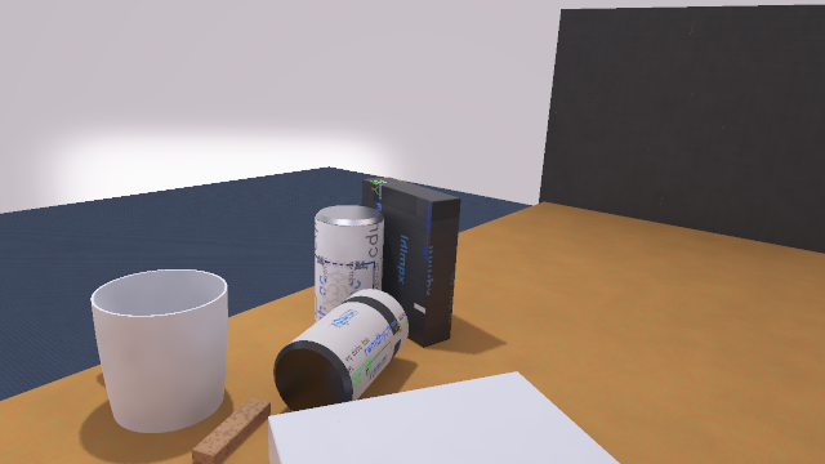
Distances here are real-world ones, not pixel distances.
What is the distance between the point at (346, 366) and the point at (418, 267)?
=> 0.155m
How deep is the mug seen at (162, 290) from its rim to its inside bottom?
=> 0.085m
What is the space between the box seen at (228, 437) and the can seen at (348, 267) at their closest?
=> 0.126m
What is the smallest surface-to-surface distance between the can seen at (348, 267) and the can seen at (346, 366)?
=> 0.009m
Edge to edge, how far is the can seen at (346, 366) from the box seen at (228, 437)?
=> 0.009m
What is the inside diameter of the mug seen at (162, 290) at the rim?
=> 0.088m
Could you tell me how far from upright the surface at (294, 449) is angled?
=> 90°
